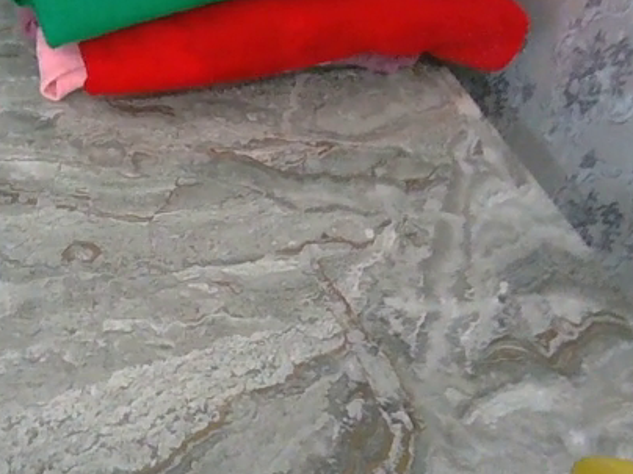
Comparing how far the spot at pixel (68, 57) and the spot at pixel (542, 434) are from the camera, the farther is the spot at pixel (68, 57).
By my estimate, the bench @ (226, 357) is 0.220m from the camera.
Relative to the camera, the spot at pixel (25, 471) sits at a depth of 0.177m.
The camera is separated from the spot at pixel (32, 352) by 0.201m.
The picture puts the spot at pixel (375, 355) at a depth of 0.237m.
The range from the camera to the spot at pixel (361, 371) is 0.231m.
